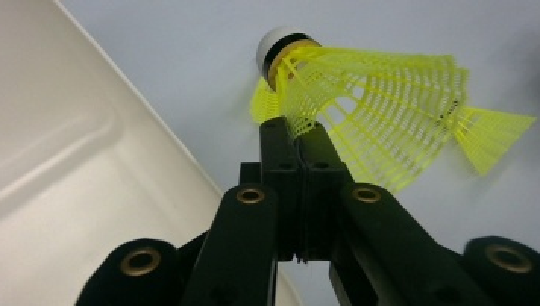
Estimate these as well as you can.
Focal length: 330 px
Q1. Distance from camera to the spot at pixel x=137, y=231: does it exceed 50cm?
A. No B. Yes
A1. A

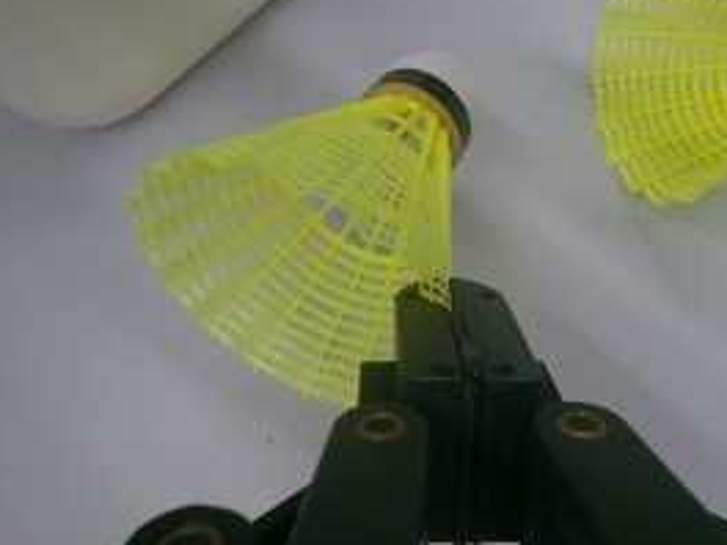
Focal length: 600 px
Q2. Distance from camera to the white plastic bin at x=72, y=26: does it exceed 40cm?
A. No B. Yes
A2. A

